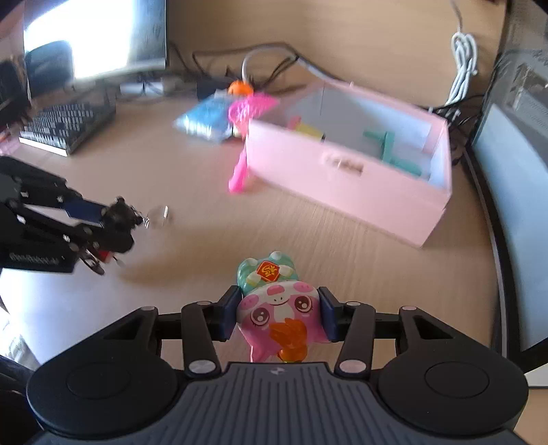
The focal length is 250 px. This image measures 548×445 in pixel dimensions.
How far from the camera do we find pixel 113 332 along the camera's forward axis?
6.5 centimetres

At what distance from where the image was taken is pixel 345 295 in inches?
7.44

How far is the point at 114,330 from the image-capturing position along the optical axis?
66 mm

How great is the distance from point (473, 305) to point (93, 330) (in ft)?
1.094

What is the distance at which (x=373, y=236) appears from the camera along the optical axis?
227 millimetres

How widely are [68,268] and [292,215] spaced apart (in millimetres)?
192

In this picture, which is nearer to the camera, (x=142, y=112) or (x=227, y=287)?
(x=227, y=287)

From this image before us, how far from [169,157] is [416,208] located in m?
0.295

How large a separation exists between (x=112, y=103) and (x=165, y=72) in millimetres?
152

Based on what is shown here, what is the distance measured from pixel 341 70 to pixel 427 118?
19.0 cm

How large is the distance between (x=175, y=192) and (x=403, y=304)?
0.249 m

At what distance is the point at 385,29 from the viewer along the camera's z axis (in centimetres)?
29.7

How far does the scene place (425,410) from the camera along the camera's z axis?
1.44 inches

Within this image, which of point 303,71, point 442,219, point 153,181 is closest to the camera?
point 442,219

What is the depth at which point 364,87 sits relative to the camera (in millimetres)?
392

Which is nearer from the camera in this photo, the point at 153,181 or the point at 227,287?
the point at 227,287

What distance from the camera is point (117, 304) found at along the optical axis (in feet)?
0.577

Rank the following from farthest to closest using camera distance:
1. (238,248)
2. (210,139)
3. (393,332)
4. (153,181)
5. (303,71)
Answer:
1. (303,71)
2. (210,139)
3. (153,181)
4. (238,248)
5. (393,332)

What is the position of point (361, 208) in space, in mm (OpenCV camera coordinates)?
(78, -20, 228)

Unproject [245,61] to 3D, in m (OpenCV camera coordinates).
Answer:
(-0.055, -0.293, 0.370)

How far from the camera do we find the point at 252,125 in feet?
0.746

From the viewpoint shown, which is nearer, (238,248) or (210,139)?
(238,248)

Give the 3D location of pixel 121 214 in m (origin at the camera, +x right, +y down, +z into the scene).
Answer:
(-0.129, -0.014, 0.183)
